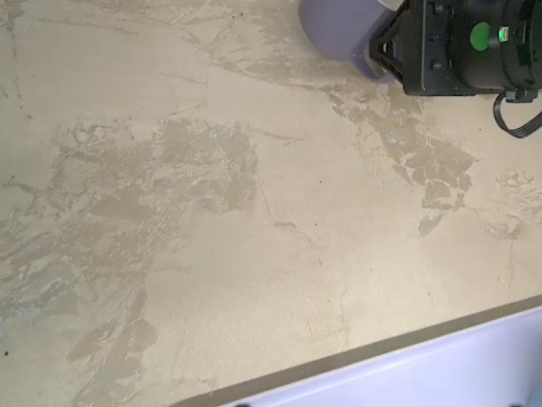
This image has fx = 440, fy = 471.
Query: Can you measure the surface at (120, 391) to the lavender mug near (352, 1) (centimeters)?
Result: 29.4 centimeters
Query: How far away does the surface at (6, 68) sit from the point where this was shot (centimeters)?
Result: 39.0 centimeters
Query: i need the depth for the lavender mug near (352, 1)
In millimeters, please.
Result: 326 millimeters
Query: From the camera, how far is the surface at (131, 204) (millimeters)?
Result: 358 millimeters
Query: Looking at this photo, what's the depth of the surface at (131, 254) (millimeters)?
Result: 343 millimeters
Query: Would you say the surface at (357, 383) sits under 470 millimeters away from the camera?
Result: yes
